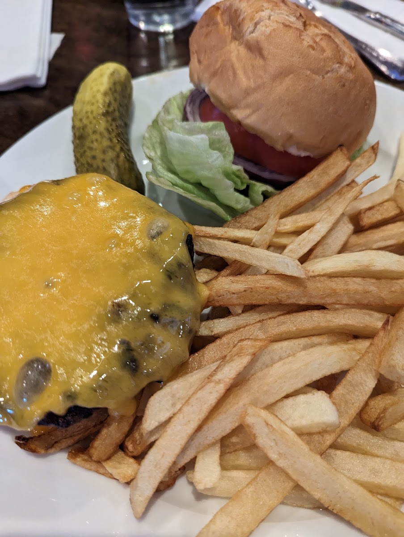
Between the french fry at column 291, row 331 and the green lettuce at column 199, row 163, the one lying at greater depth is the green lettuce.
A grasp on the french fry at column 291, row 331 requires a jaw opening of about 1.0 centimeters.
